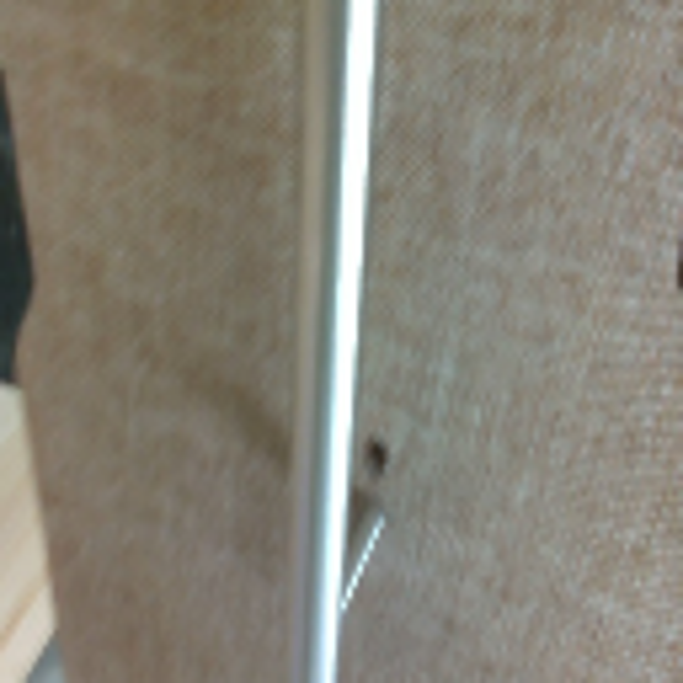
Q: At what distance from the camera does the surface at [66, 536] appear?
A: 7.9 inches
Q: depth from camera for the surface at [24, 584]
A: 24.1 inches
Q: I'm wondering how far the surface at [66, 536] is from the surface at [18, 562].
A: 18.2 inches
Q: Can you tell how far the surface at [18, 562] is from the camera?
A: 23.6 inches
